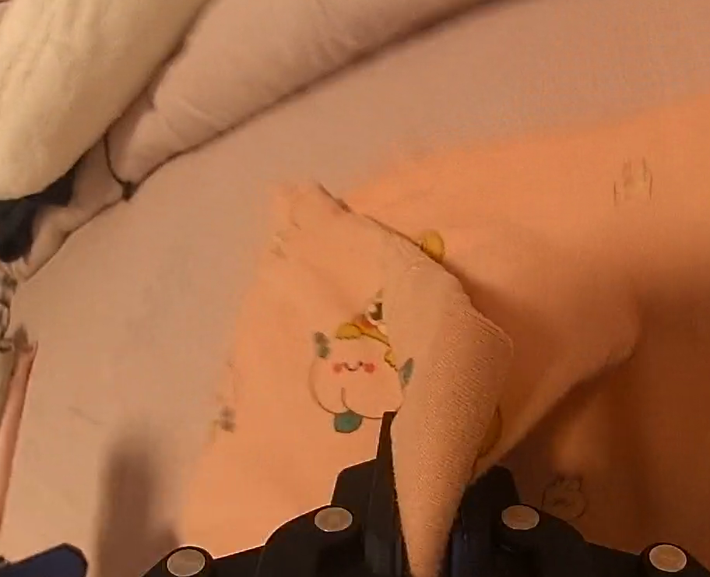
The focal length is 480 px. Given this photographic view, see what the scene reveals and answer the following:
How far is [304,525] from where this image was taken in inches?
3.49

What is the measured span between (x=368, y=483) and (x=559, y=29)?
0.222 metres

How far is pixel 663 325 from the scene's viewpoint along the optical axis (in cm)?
12.8

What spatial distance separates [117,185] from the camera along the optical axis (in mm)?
446

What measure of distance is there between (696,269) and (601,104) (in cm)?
8.1

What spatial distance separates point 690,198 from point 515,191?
0.224ft

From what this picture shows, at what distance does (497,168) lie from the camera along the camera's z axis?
18.7 cm

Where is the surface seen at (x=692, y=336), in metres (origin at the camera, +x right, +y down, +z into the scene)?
(0.101, 0.014, 0.121)

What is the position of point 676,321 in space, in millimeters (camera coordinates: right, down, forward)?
(99, 10, 126)

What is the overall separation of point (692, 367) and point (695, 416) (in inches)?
0.60

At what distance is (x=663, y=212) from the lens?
14.1 cm

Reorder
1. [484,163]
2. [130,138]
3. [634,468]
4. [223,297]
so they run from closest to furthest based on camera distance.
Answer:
1. [634,468]
2. [484,163]
3. [223,297]
4. [130,138]

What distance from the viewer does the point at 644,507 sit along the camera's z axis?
0.357 feet

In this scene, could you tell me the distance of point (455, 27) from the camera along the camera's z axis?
250 millimetres

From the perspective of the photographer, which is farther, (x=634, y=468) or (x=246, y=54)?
(x=246, y=54)

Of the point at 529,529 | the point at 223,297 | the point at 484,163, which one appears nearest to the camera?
the point at 529,529

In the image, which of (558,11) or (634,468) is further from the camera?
(558,11)

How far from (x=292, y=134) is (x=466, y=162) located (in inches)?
5.52

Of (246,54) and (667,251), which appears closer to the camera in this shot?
(667,251)

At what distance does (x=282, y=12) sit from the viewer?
267mm

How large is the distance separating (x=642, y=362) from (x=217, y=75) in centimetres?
31.4

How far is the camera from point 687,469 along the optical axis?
0.348 ft

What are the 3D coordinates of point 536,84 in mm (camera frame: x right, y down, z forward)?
(79, -93, 194)
